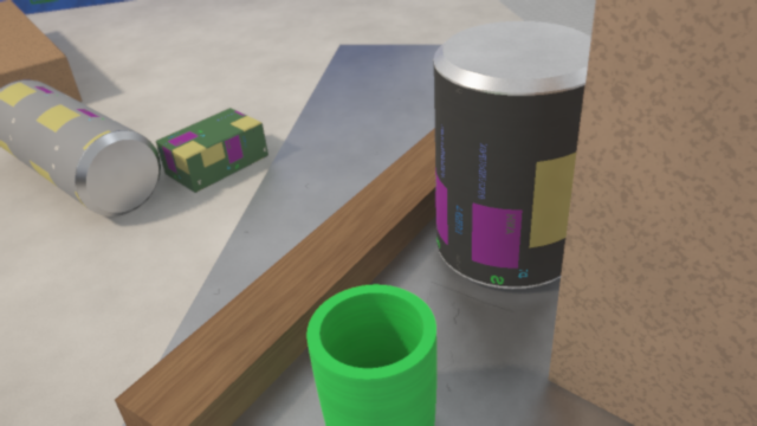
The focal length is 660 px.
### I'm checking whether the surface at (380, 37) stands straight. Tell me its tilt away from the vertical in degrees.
89 deg

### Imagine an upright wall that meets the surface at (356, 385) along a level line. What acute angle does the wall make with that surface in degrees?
0 deg

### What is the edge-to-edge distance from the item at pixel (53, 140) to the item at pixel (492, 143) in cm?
17.5 cm

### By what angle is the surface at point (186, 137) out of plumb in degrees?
90 deg

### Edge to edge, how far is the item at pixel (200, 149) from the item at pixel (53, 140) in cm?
0.9 cm

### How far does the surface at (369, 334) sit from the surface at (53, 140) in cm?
24.2 cm

